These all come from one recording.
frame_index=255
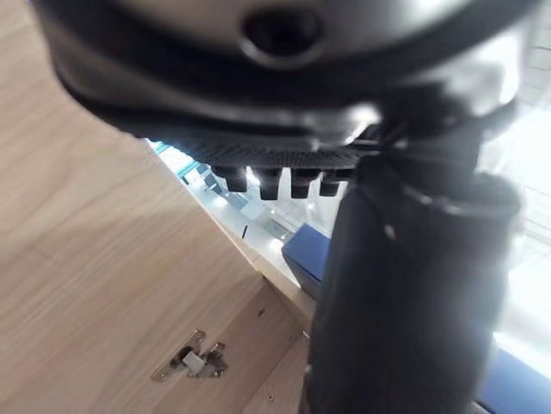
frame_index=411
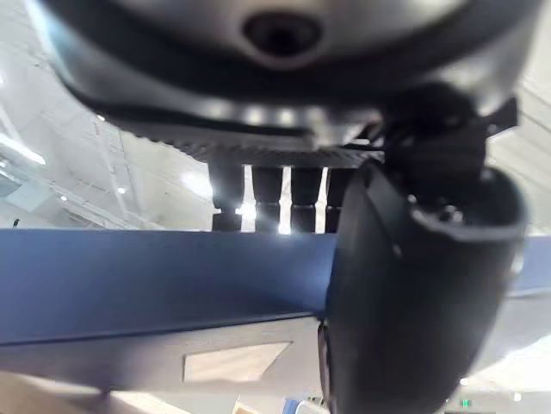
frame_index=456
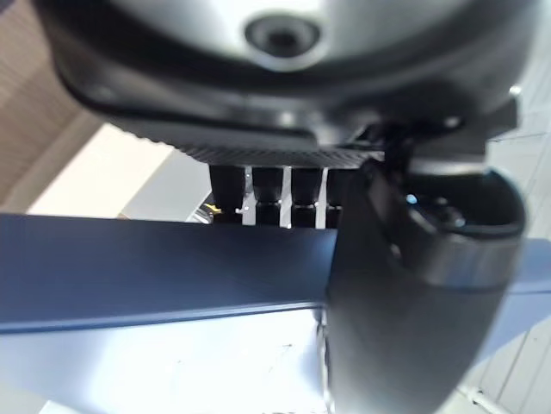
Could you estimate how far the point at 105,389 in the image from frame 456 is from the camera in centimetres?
8.9 centimetres

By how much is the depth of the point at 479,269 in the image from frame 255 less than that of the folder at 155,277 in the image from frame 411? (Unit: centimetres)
3.9 centimetres

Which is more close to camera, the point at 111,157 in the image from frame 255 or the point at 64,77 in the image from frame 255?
the point at 64,77 in the image from frame 255

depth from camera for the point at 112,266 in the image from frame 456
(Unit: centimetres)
8.2 centimetres

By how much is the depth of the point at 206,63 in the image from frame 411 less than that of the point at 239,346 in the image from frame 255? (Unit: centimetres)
30.5 centimetres

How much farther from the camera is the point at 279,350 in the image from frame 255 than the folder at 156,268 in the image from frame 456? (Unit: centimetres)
40.0 centimetres

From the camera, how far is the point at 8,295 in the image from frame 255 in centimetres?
14.9 centimetres

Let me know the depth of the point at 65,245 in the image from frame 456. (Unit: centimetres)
8.0 centimetres

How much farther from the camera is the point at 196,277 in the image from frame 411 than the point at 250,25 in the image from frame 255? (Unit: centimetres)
4.5 centimetres

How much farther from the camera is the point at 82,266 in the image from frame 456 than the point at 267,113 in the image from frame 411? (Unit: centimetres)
2.8 centimetres

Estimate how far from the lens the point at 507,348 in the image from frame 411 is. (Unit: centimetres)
15.1 centimetres

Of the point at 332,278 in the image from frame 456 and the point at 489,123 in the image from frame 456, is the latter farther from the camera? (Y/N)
N

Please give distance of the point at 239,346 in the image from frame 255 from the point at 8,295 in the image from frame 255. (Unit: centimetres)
25.8 centimetres

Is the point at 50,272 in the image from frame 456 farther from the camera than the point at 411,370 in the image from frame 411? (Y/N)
Y

